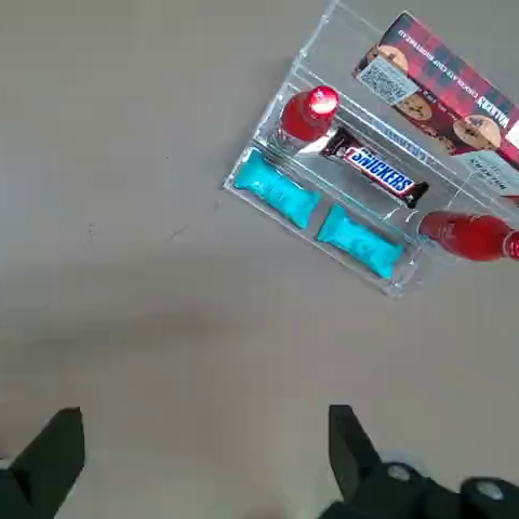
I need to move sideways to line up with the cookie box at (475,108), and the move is 23.1 centimeters right.
